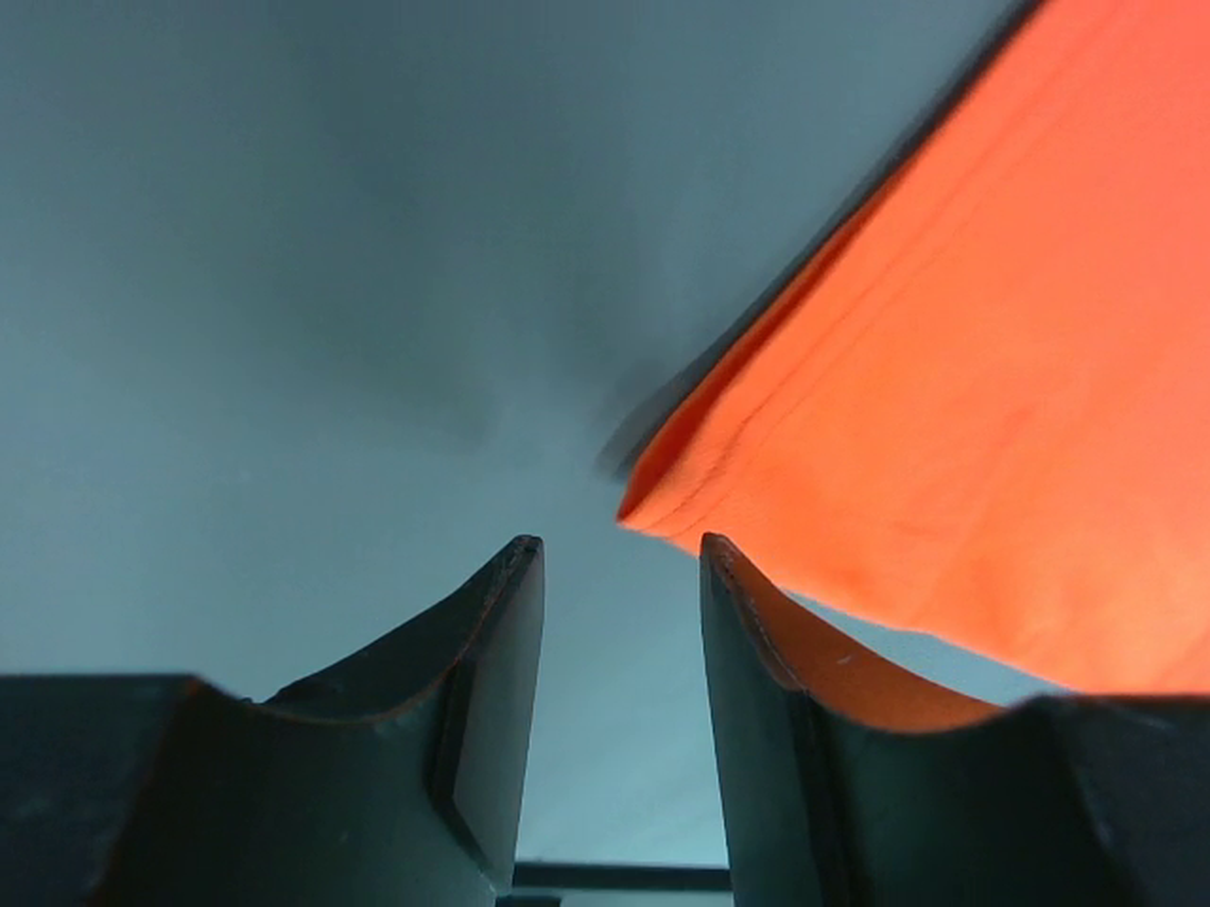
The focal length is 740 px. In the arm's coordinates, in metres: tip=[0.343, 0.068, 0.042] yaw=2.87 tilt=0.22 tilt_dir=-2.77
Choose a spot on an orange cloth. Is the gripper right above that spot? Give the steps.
Orange cloth: at (951, 443)
Where the gripper would land: (594, 455)
Offset right in the picture ≈ 0.083 m
Offset up in the picture ≈ -0.001 m
Picture right, in the arm's axes = (cos(yaw), sin(yaw)) = (cos(2.87), sin(2.87)) = (-0.963, 0.268)
Picture up, in the arm's axes = (-sin(yaw), cos(yaw)) = (-0.268, -0.963)
Move = offset right * picture right + offset up * picture up = 0.083 * (-0.963, 0.268) + (-0.001) * (-0.268, -0.963) = (-0.080, 0.023) m
Goal = tip + move = (0.343, 0.068) + (-0.080, 0.023) = (0.263, 0.091) m
Length of the move = sqrt((-0.080)^2 + 0.023^2) = 0.083 m
Lined up (within 0.02 m)? 0.083 >= 0.02, so no
